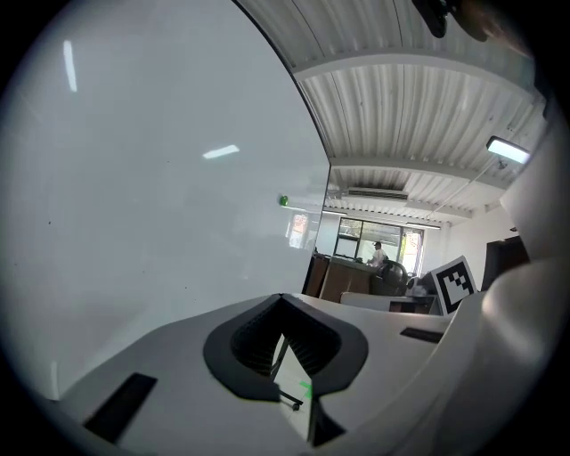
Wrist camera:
<question>Say the depth of the spot at pixel x=282, y=124.</question>
<answer>31.7 cm</answer>
<question>Estimate how far the spot at pixel x=302, y=282 lies from the spot at pixel x=370, y=177 in the physical scene.</question>
<answer>301.9 cm</answer>
<question>From this vantage point, how far off is the spot at pixel x=173, y=229?</question>
<answer>15.6 cm</answer>
<question>I need to know which of the spot at pixel x=291, y=114 and the spot at pixel x=197, y=240 is farther from the camera.</question>
<answer>the spot at pixel x=291, y=114</answer>
